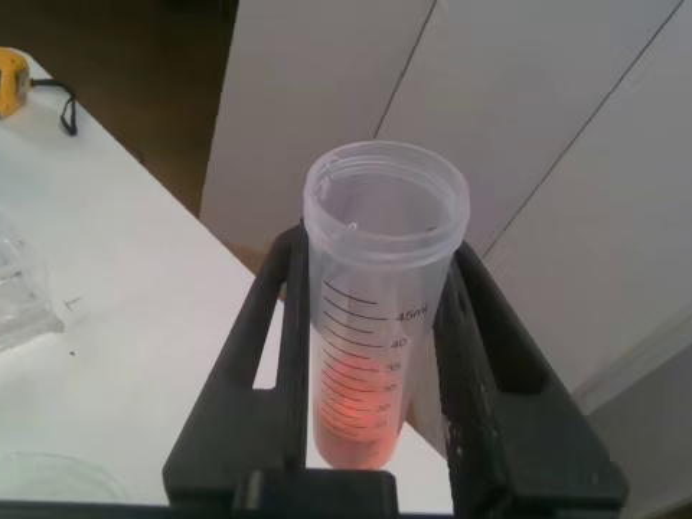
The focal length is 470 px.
> Now find how far the spot at (214, 72) is from the spot at (107, 72). [centimeters] Format: JSON
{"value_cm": 49.9}
> Which object has the greater depth, the spot at (673, 260) or the spot at (39, 405)? Format: JSON
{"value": "spot at (673, 260)"}
> So how far is the spot at (211, 413) from the spot at (395, 110)? [centimeters] Format: JSON
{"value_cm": 110.3}
> What is the direct line distance between the spot at (208, 149) and the spot at (673, 260)? [centimeters] Format: JSON
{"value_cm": 160.7}
> Of the spot at (208, 149) and the spot at (214, 72), which is a longer way from the camera? Format: JSON
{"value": "spot at (214, 72)"}
